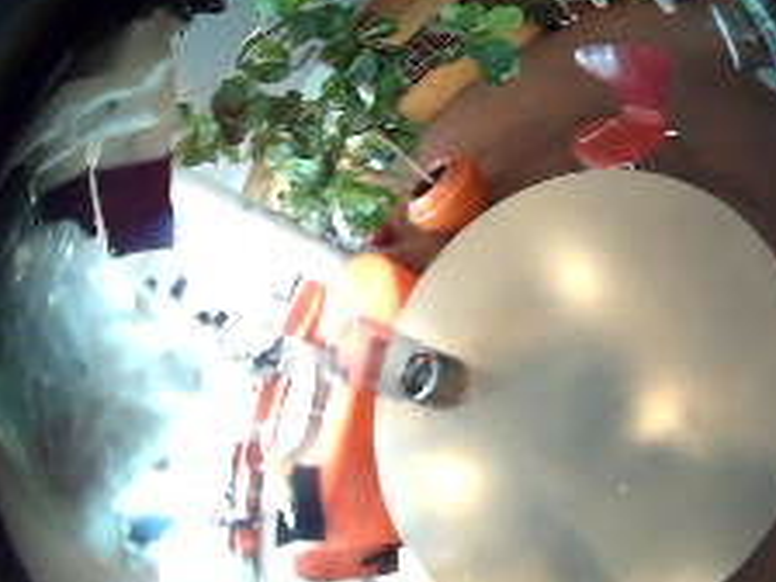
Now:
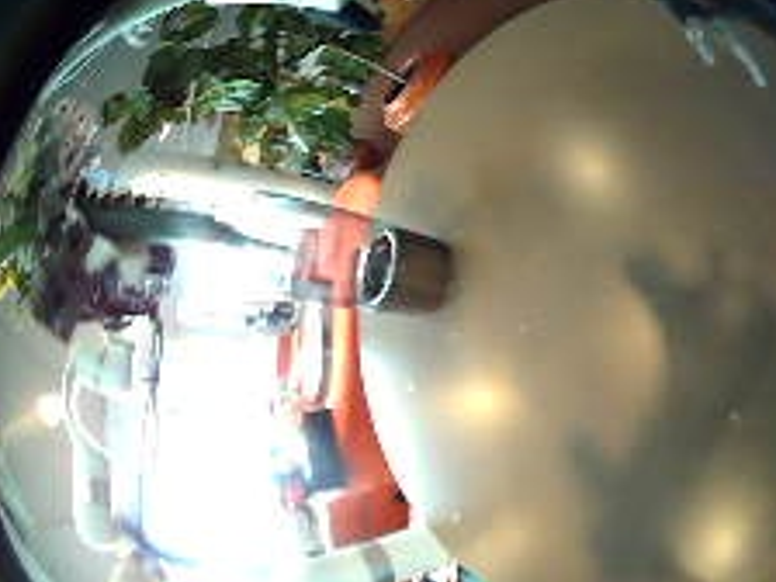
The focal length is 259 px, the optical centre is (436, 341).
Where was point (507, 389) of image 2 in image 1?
[496, 467]
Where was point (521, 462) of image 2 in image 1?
[501, 513]
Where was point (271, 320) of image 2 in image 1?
[257, 364]
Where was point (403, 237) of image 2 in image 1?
[440, 359]
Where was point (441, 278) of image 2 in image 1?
[459, 388]
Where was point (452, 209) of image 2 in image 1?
[470, 339]
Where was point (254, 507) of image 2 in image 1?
[200, 544]
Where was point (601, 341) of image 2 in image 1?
[553, 443]
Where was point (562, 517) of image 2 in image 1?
[526, 548]
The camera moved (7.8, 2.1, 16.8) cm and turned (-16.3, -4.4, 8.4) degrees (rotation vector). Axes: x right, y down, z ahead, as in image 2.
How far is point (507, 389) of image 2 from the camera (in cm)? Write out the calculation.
Match in image 1: (496, 467)
Lens distortion: too large to triangulate
Depth by eye ~ 26.5 cm
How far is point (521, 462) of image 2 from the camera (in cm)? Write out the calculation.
Match in image 1: (501, 513)
Lens distortion: too large to triangulate
Depth by eye ~ 24.3 cm
